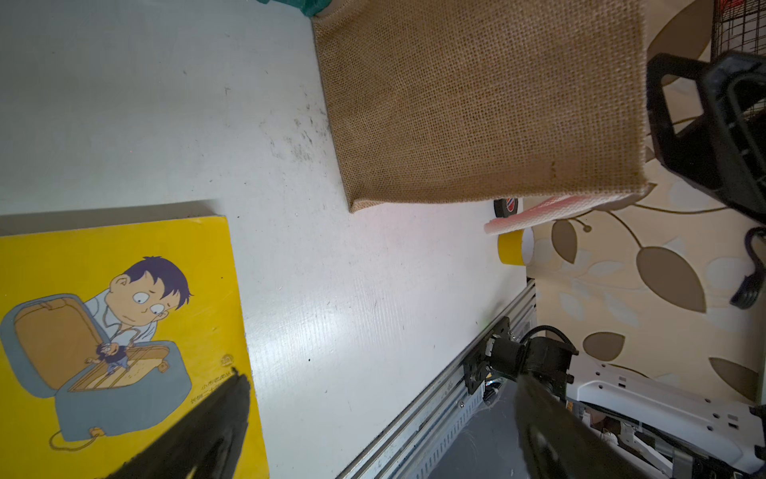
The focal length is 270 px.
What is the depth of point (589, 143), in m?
0.174
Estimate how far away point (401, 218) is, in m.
0.372
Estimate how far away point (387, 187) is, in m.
0.277
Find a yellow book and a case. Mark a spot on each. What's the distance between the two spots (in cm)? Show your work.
Yellow book: at (123, 328), depth ≈ 17.1 cm
Case: at (94, 408), depth ≈ 16.3 cm
Gap in the image plane ≈ 4.5 cm
Depth gap = 17.1 - 16.3 = 0.8 cm
Total distance = √(gap in the image plane² + depth gap²) = √(4.5² + 0.8²) = 4.6 cm
